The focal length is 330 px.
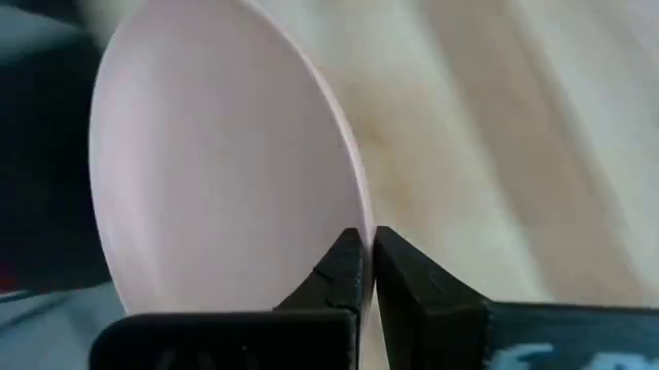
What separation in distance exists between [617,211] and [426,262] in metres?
0.143

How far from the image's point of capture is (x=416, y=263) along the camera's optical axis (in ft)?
0.257

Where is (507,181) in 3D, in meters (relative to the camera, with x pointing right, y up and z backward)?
(0.090, 0.003, -0.173)

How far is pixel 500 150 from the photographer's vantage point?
17.1 centimetres

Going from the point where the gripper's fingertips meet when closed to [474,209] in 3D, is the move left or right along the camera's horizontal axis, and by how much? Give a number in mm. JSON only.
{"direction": "right", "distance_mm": 65}

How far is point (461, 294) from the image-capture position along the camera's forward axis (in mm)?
64

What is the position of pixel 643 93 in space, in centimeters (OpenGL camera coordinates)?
(14.1, 4.3, -15.1)

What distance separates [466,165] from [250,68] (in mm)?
119

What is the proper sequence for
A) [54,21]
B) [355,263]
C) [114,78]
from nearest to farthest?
1. [355,263]
2. [114,78]
3. [54,21]

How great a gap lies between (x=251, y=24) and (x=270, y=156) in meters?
0.050

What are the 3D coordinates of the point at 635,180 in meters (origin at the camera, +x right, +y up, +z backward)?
(0.144, 0.003, -0.158)

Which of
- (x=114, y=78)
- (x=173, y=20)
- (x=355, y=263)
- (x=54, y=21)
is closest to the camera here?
(x=355, y=263)

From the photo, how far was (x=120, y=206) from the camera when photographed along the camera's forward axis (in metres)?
0.176

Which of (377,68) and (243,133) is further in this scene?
(377,68)

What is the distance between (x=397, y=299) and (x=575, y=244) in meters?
0.146

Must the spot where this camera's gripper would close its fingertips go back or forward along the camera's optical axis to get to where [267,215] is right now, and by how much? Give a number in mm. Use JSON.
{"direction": "forward", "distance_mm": 36}

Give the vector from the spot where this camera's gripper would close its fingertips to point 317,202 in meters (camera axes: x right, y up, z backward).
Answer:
(-0.016, 0.012, -0.018)

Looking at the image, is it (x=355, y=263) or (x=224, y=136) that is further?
(x=224, y=136)

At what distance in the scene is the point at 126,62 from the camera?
0.154 meters

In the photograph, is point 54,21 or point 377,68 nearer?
point 377,68

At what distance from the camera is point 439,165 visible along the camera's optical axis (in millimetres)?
181

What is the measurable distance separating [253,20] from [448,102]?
0.105 metres

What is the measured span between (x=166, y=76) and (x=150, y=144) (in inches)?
1.43

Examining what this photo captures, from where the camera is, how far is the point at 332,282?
6.9cm

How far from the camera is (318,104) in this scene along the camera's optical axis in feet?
0.369

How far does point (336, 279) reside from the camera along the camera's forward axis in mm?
70

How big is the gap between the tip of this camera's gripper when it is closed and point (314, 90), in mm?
53
